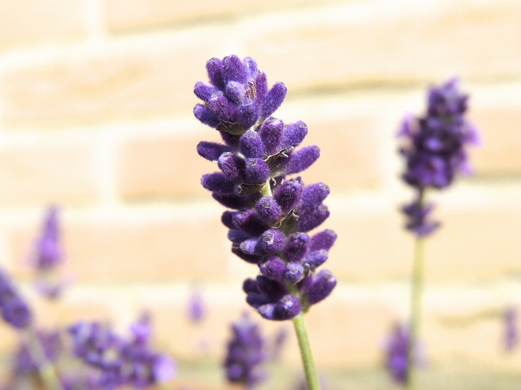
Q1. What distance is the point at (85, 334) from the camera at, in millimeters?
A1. About 182 millimeters

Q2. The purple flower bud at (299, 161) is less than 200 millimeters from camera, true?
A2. Yes

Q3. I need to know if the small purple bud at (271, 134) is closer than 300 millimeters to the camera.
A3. Yes

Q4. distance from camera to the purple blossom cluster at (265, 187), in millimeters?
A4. About 126 millimeters

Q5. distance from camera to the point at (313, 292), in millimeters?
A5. About 133 millimeters

